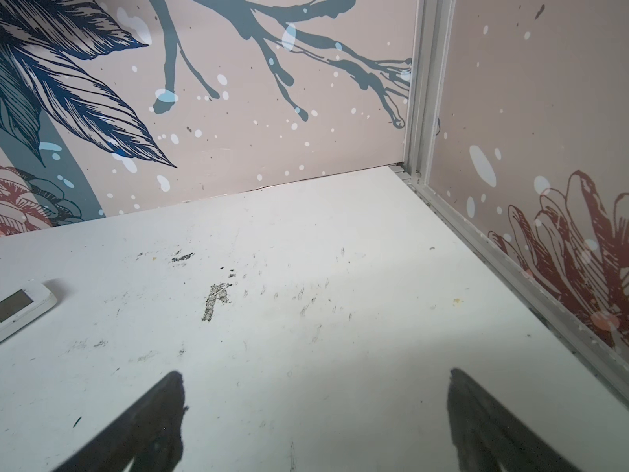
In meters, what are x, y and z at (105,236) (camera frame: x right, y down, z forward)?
(-0.306, 0.001, 0.392)

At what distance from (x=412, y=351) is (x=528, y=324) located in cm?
10.2

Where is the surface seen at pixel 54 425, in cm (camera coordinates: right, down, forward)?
(-19.3, 13.2, 20.0)

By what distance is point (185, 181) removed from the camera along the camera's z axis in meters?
0.468

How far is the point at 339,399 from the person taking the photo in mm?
194

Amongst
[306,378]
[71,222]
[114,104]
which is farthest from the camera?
[71,222]

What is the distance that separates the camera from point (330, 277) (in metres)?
0.286

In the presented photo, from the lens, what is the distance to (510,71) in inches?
11.31

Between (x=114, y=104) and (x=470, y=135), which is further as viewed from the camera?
(x=114, y=104)

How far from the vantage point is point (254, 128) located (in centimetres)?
44.4

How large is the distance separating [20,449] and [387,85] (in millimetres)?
557

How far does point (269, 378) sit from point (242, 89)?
0.385 metres

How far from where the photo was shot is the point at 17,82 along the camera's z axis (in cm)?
36.2

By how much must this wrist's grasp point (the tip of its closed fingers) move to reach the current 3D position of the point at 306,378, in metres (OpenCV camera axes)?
(-0.006, 0.055, 0.112)

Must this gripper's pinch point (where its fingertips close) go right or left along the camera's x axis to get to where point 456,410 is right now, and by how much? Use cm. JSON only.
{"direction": "right", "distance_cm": 4.7}

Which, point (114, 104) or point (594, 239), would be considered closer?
point (594, 239)

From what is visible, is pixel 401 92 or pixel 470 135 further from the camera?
pixel 401 92

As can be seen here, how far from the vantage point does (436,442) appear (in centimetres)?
16.9

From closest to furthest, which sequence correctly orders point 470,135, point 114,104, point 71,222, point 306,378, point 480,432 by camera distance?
point 480,432, point 306,378, point 470,135, point 114,104, point 71,222

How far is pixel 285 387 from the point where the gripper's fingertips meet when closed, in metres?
0.126

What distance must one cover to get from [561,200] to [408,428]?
9.96 inches

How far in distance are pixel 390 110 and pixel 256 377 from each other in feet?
1.431

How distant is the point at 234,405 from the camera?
0.650 feet

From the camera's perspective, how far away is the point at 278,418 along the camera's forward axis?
0.188 m

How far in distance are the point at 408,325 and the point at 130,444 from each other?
211 millimetres

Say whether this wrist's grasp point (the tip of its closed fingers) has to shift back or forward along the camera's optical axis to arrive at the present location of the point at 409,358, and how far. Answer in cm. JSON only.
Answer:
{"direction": "forward", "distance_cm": 11.5}

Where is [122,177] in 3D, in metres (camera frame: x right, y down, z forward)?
(-0.324, -0.092, 0.448)
